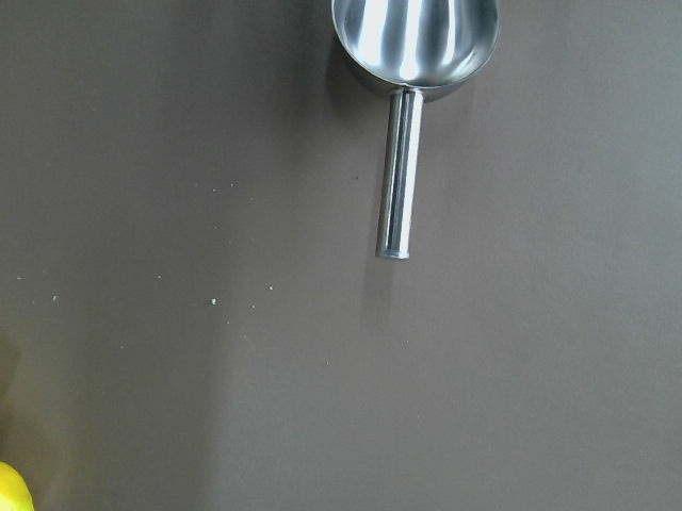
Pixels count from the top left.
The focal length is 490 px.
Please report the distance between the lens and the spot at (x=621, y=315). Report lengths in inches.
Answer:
13.2 inches
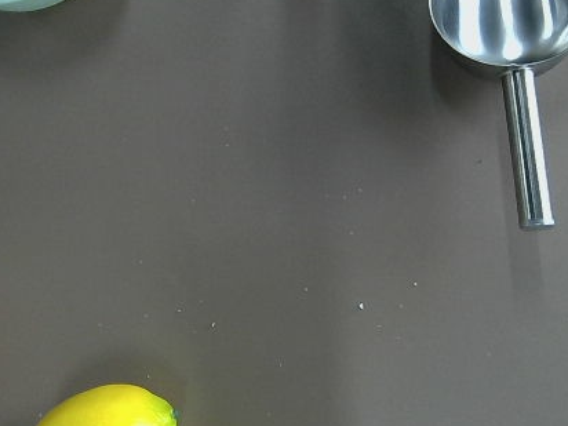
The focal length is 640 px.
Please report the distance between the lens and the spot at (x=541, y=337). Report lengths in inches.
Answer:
15.4 inches
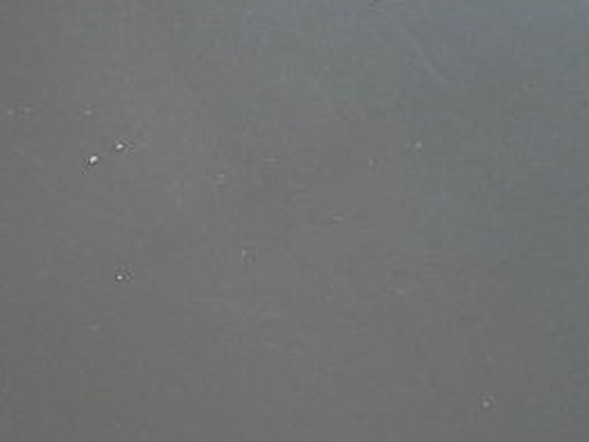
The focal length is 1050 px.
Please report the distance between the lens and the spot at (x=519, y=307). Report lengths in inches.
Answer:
14.1 inches
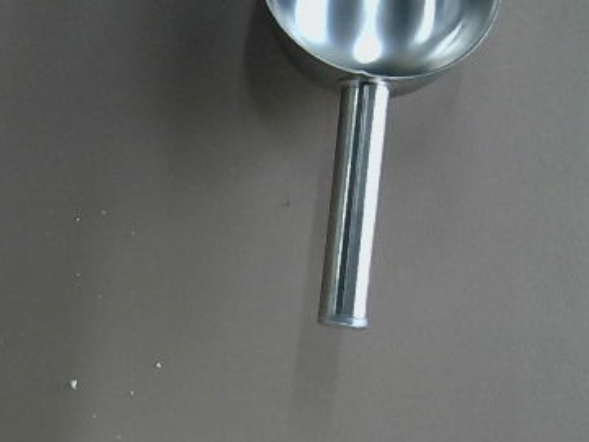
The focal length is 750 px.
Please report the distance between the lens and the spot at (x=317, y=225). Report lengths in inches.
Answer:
13.2 inches
